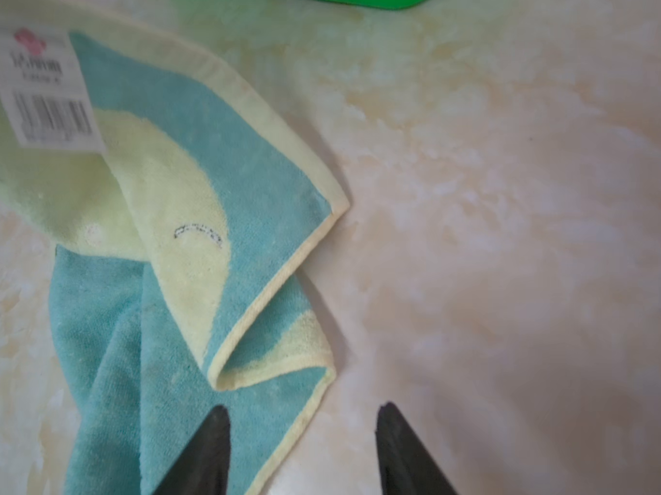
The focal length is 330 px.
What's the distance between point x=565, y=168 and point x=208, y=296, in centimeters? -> 20.1 centimeters.
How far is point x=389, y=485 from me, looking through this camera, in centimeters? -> 8.3 centimeters.
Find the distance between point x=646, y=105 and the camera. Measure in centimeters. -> 18.6 centimeters.
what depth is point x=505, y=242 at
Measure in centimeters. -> 18.0 centimeters.
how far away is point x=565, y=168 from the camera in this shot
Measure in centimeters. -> 18.5 centimeters.
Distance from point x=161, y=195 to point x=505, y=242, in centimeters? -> 18.9 centimeters.
